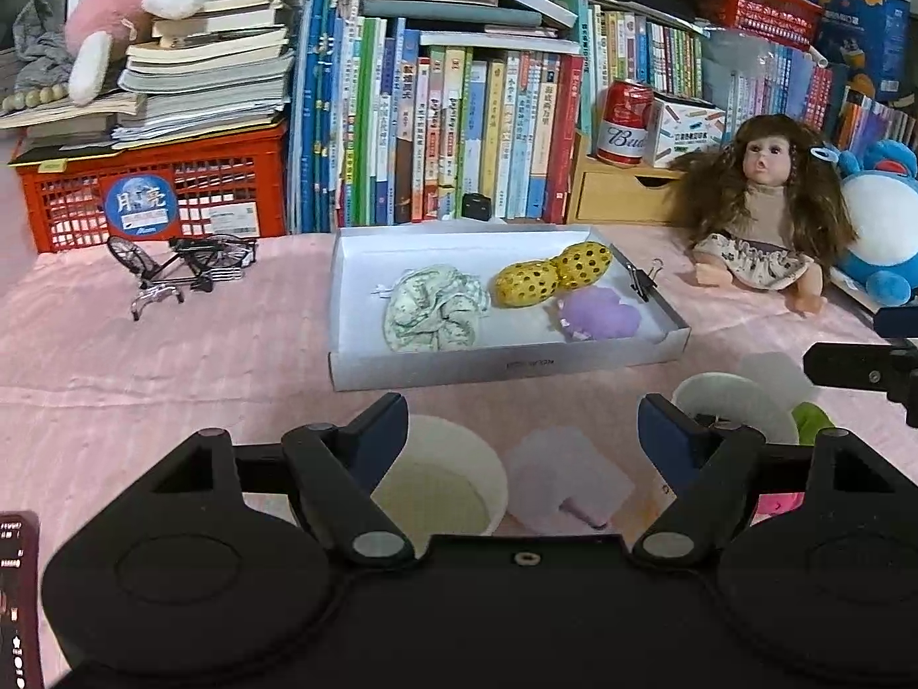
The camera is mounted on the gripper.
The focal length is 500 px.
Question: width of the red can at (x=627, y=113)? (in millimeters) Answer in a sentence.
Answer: Measured across, the red can at (x=627, y=113) comes to 62 mm.

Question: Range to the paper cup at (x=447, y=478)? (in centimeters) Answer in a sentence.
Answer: The camera sees the paper cup at (x=447, y=478) at a depth of 21.3 cm.

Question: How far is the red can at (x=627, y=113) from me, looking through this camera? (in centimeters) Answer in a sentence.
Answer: Relative to the camera, the red can at (x=627, y=113) sits at a depth of 61.5 cm.

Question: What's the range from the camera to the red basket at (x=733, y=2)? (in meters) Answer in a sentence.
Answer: The red basket at (x=733, y=2) has a depth from the camera of 0.644 m.

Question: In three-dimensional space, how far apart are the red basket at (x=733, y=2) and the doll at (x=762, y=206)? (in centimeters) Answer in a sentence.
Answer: The straight-line distance between the red basket at (x=733, y=2) and the doll at (x=762, y=206) is 35.3 cm.

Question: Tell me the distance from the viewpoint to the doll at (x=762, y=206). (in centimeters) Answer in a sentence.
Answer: The doll at (x=762, y=206) sits 57.7 cm from the camera.

